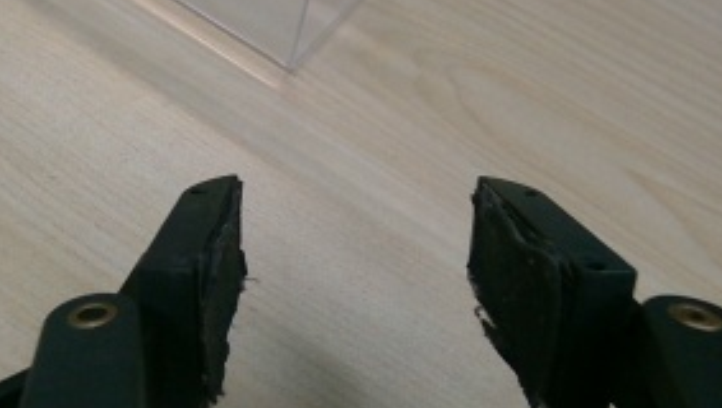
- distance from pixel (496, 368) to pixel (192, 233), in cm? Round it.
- 10 cm
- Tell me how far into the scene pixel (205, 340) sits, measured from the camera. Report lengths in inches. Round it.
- 3 in
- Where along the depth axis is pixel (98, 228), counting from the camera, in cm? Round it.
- 14 cm
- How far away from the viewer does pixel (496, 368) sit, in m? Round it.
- 0.15 m
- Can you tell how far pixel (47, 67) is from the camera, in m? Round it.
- 0.15 m
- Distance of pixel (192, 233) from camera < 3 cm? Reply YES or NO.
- NO
